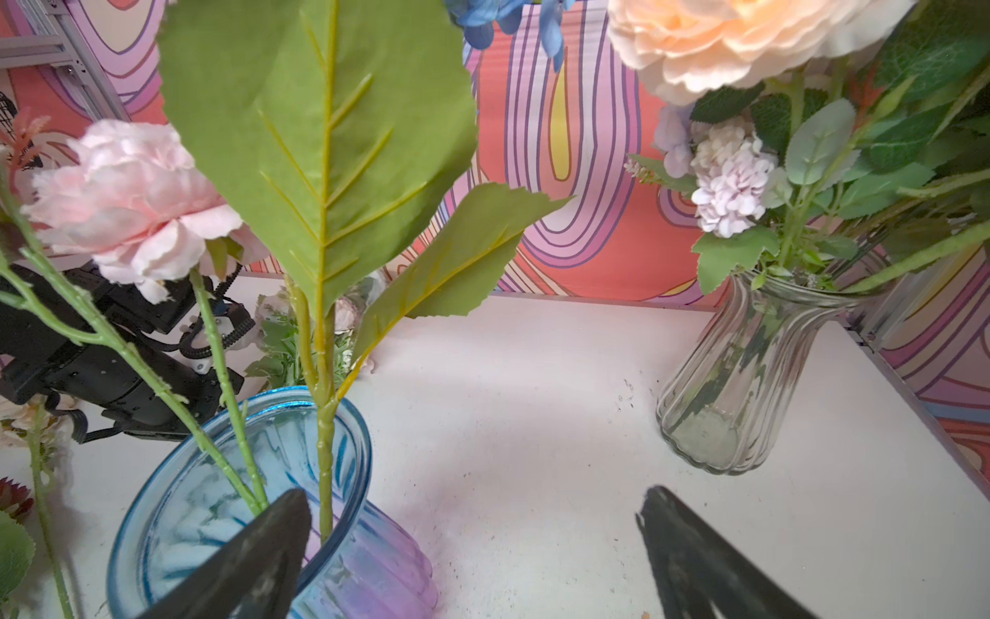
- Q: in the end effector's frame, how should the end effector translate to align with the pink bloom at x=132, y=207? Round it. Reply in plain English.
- 12 cm left and 6 cm up, then it's aligned.
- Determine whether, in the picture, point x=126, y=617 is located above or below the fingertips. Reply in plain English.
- In the picture, point x=126, y=617 is below the fingertips.
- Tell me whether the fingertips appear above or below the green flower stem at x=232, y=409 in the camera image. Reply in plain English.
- The fingertips appear below the green flower stem at x=232, y=409 in the camera image.
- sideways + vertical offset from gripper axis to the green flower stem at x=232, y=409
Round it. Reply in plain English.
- The in-plane displacement from the gripper axis to the green flower stem at x=232, y=409 amounts to 12 cm left and 3 cm down.
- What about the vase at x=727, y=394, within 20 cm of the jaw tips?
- no
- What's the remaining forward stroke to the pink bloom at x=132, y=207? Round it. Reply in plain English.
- Around 7 cm to go.
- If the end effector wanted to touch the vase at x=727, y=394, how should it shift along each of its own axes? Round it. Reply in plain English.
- In the end effector's own frame, reaching the vase at x=727, y=394 takes a move of 23 cm right, 12 cm down and 19 cm forward.
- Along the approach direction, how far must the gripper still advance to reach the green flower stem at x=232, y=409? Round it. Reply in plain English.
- Around 7 cm to go.
